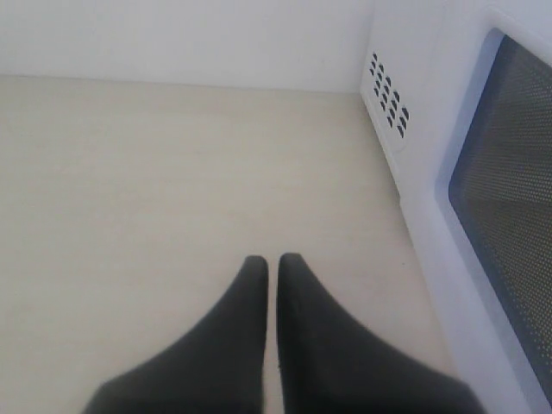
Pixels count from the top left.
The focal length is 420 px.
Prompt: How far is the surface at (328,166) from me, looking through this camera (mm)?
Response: Maybe 502 millimeters.

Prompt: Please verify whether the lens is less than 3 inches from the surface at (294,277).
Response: nope

